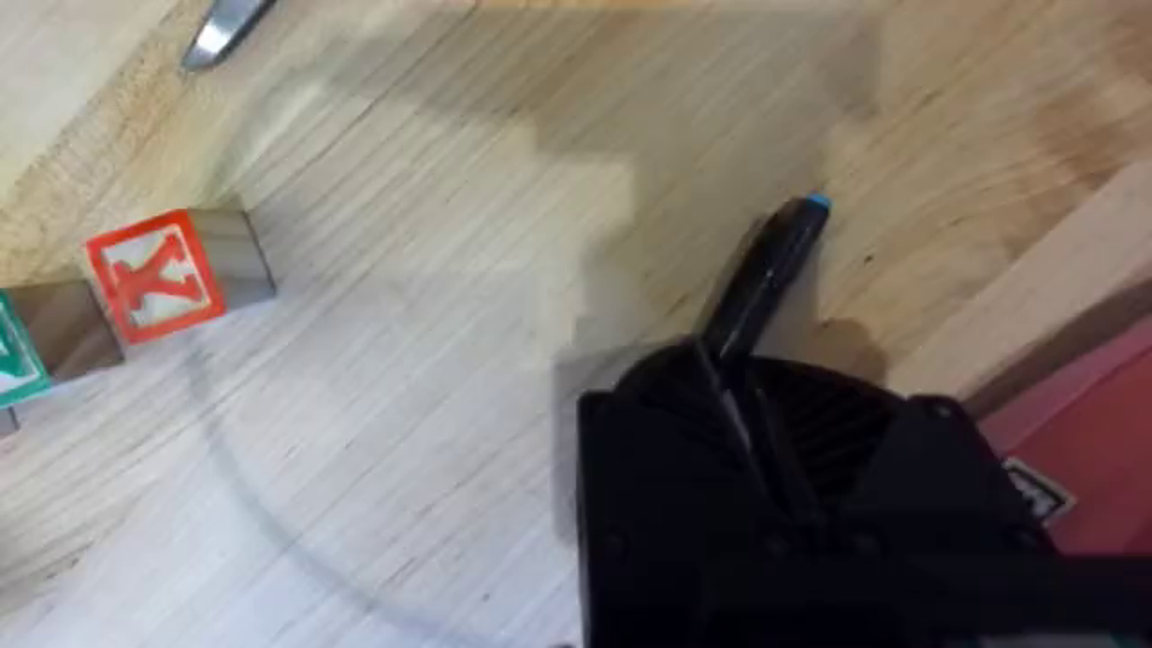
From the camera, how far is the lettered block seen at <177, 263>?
It's roughly 17 cm from the lens.
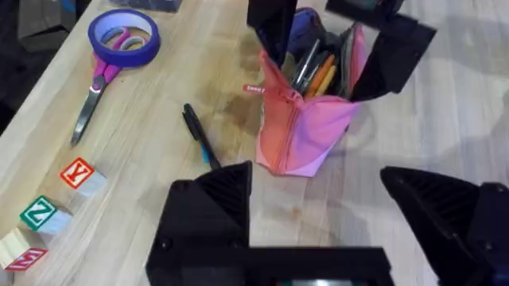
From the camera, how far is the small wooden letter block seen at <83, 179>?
It's roughly 33 cm from the lens.
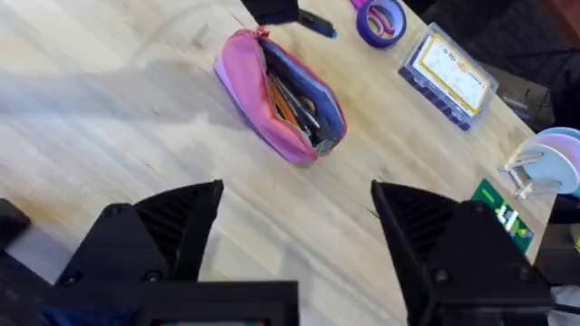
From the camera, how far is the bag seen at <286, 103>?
It's roughly 52 cm from the lens.
